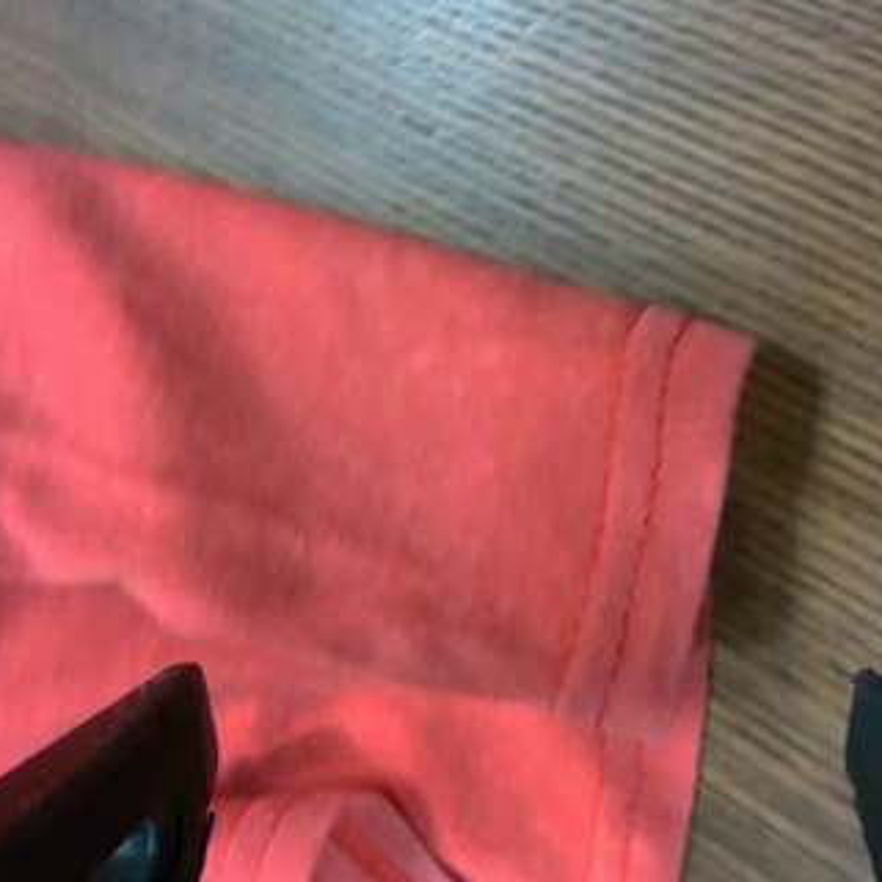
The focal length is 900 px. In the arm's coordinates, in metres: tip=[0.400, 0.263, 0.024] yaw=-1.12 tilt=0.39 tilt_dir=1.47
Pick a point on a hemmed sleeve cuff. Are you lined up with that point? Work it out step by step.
Hemmed sleeve cuff: at (646, 538)
Where the gripper would land: (619, 598)
Error right in the image ≈ 0.003 m
Error up in the image ≈ 0.009 m
Image right, in the arm's axes = (cos(yaw), sin(yaw)) = (cos(-1.12), sin(-1.12)) = (0.436, -0.900)
Image up, in the arm's axes = (-sin(yaw), cos(yaw)) = (0.900, 0.436)
Move = error right × image right + error up × image up = 0.003 × (0.436, -0.900) + 0.009 × (0.900, 0.436) = (0.009, 0.001) m
Target = tip + move = (0.400, 0.263) + (0.009, 0.001) = (0.409, 0.264) m
Length of the move = √(0.009² + 0.001²) = 0.009 m
Lined up (within 0.02 m)? 0.009 < 0.02, so yes
